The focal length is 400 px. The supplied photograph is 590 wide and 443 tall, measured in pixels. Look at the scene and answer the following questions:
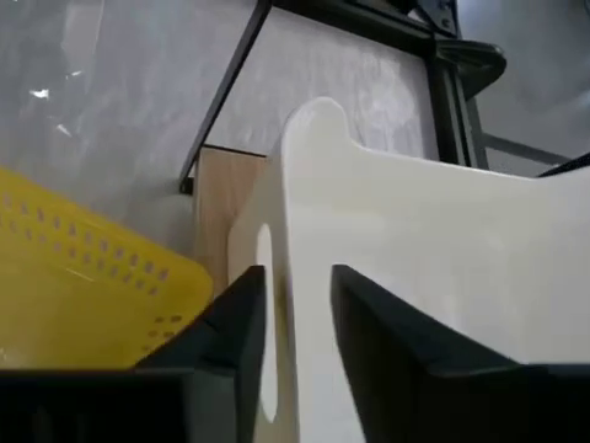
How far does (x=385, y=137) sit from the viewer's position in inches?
12.69

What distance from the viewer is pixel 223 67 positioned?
0.912 ft

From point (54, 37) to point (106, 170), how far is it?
0.092 metres

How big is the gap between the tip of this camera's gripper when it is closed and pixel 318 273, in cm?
8.9

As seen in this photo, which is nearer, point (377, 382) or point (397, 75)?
point (377, 382)

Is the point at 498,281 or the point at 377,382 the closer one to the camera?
the point at 377,382

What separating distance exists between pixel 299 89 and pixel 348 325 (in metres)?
0.244

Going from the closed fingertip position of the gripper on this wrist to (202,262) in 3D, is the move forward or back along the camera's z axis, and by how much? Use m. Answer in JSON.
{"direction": "forward", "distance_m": 0.076}

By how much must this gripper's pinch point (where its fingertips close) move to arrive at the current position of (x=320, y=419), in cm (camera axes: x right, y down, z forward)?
(0.7, 6.8, 6.6)

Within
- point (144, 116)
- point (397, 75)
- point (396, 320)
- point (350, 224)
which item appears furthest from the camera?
point (397, 75)

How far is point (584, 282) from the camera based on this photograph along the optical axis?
0.729 feet

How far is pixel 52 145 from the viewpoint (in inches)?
8.33

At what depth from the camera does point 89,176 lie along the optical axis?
0.705ft

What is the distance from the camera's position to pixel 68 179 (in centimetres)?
21.0

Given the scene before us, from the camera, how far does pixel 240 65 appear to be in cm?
28.5

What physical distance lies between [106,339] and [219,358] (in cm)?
16.4

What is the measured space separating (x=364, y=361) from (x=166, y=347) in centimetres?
4.1

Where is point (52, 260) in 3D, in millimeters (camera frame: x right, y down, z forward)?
(-122, 20, 193)

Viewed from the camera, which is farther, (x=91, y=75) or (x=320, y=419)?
(x=91, y=75)

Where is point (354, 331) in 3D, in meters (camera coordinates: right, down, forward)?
(0.013, 0.024, 0.087)

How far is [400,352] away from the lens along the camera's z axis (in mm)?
67

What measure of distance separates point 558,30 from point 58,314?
2.564 m

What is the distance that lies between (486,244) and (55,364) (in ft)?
0.794

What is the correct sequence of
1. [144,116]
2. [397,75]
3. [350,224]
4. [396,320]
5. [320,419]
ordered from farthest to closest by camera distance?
[397,75] → [144,116] → [350,224] → [320,419] → [396,320]

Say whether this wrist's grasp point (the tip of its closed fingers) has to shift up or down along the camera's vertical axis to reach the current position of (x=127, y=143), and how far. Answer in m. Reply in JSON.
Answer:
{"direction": "up", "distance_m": 0.065}

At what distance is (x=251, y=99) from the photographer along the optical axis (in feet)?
0.917

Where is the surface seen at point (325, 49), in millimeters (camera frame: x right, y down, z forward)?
(24, -140, 326)
